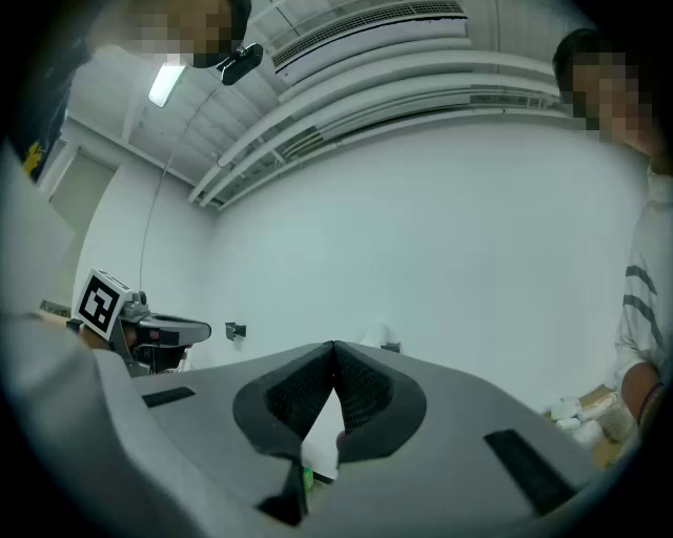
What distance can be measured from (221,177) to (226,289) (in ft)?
4.226

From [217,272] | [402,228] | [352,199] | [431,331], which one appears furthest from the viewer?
[217,272]

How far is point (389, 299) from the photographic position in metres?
0.731

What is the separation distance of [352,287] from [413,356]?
0.448 metres

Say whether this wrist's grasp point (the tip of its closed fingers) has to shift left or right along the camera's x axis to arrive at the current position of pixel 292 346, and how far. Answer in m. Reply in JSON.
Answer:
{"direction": "left", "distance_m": 0.262}

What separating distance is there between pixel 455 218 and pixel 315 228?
2.739ft

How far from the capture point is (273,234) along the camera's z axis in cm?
124.2

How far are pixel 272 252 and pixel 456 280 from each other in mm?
1201

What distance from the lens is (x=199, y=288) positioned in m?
1.629

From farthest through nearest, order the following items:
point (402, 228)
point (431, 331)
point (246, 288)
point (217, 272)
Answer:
1. point (217, 272)
2. point (246, 288)
3. point (402, 228)
4. point (431, 331)

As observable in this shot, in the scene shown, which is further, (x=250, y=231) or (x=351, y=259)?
(x=250, y=231)

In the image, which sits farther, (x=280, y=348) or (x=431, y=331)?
(x=280, y=348)

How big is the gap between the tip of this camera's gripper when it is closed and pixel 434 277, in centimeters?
72.4

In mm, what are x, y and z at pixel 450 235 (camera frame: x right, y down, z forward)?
(559, -144, 672)

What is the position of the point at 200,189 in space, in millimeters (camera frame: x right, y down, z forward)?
(-1598, -890, 1415)

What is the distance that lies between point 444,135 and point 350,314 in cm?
136.5

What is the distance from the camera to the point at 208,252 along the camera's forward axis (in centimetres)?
182.5

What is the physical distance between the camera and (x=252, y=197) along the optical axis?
1.615 meters

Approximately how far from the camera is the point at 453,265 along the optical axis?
2.087 feet

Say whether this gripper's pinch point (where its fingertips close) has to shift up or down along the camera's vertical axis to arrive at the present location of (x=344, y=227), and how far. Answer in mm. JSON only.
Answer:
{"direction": "up", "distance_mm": 286}

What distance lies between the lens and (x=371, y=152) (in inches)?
40.57

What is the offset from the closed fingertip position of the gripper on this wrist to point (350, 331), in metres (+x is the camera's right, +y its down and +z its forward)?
(0.079, 0.285, 0.664)

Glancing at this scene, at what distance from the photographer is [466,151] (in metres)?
0.707

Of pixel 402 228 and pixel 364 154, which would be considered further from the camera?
pixel 364 154

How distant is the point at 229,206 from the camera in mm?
1867

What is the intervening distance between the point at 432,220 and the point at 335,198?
25.19 inches

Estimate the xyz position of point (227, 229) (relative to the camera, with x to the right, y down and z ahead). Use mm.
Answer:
(-1332, -438, 1696)
